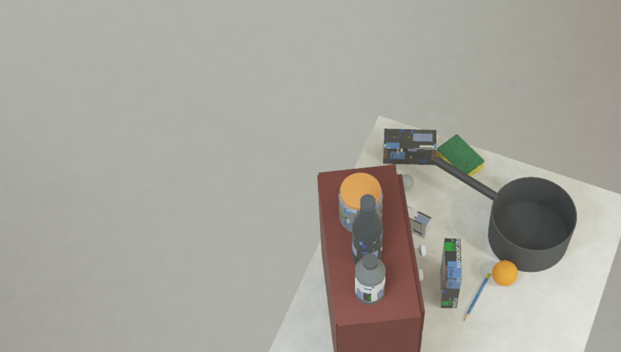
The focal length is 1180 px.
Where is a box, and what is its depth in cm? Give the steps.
Position in the image: (409, 147)
Edge pixels: (384, 146), (436, 147)
Span in the image = sqrt((436 - 384)^2 + (147 - 146)^2) = 52 px
Physical span ≈ 12.8 cm
Distance from the camera = focal length * physical span / span in the image = 1180 * 12.8 / 52 = 290.5 cm
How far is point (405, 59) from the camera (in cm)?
403.1
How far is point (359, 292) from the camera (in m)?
2.355
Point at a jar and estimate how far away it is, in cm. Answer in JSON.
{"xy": [354, 194], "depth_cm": 238.8}
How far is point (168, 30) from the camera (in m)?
4.129
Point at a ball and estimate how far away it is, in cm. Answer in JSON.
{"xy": [408, 182], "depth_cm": 290.6}
